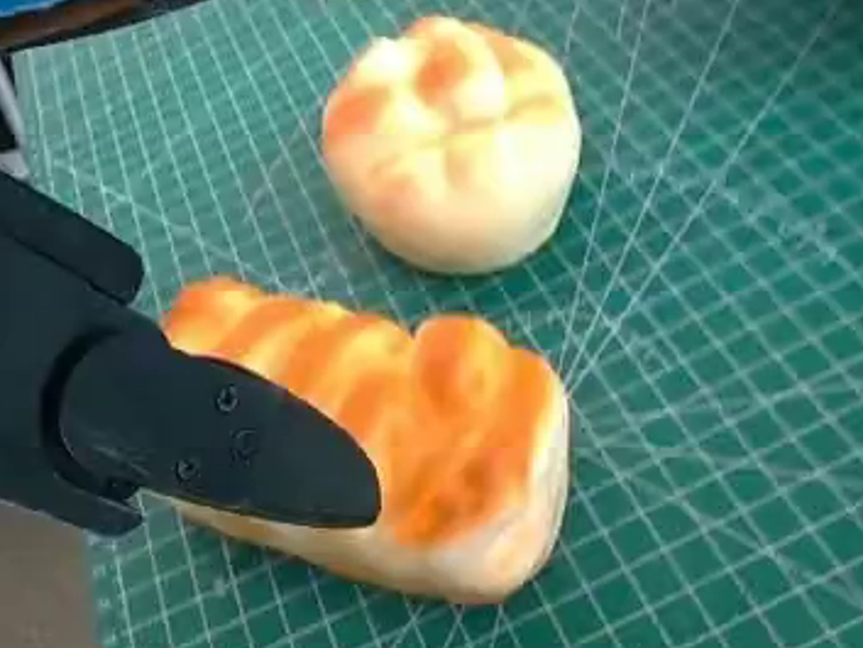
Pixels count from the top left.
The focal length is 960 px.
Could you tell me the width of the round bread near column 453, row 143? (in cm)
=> 7.3 cm.
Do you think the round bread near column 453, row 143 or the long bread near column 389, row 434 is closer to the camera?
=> The long bread.
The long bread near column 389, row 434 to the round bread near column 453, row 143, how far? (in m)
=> 0.089 m.
